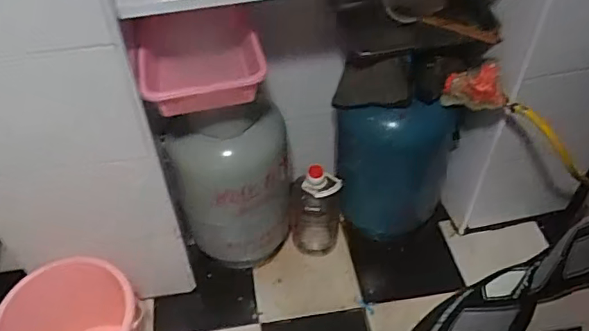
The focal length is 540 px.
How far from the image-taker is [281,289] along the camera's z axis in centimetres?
159.3

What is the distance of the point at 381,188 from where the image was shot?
156.3 centimetres

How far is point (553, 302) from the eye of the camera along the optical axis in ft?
1.029

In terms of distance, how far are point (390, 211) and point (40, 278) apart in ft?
3.306

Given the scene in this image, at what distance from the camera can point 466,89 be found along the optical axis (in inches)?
47.88

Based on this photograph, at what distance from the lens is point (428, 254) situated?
1715 millimetres

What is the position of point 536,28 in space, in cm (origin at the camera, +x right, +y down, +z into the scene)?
(50.1, -28.5, 112.8)

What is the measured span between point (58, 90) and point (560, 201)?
147.2 centimetres

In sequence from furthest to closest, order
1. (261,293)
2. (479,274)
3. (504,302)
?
1. (479,274)
2. (261,293)
3. (504,302)

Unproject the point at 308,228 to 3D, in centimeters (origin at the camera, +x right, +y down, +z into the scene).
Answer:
(3.9, 18.4, 157.2)

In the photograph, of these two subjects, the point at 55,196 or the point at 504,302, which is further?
the point at 55,196

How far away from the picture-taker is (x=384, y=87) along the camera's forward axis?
1250 millimetres

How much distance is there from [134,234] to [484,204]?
1.029 m

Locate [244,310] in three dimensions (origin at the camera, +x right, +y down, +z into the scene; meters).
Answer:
(-0.146, 0.419, 1.559)

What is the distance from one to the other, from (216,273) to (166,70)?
24.19 inches

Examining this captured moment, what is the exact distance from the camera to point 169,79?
4.061ft

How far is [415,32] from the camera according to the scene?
3.892 ft

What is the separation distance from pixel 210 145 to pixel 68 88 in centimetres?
35.3

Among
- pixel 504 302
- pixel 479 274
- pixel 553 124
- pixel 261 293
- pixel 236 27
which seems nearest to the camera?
pixel 504 302

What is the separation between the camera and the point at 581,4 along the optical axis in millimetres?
1134

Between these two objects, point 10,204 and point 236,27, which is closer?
point 236,27

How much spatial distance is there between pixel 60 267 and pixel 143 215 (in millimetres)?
323
